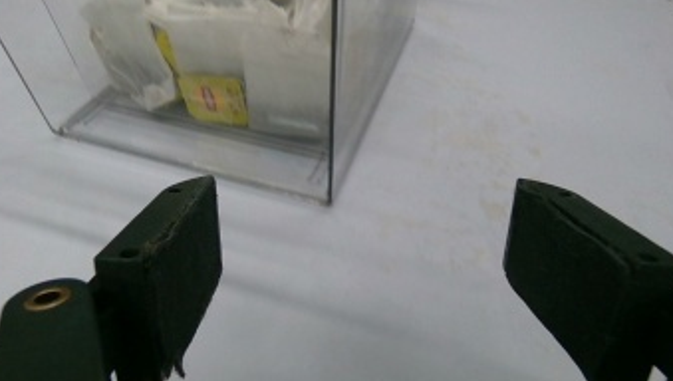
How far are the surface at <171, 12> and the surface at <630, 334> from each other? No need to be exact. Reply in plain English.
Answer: Roughly 0.19 m in a straight line.
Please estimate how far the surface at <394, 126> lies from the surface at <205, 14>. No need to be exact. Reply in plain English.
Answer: I get 0.11 m.
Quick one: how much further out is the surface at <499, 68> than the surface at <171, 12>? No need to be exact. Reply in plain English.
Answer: 0.10 m.
